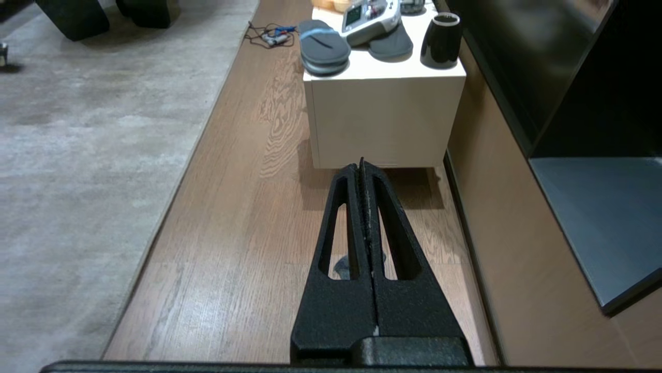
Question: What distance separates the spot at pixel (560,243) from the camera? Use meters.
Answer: 0.514

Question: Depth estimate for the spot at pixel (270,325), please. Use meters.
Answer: 0.801

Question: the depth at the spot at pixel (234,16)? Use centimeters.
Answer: 200.7

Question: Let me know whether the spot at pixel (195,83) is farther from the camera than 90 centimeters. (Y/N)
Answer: Y

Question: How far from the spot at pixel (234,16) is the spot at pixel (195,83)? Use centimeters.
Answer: 72.2

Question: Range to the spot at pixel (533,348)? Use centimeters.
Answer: 58.9

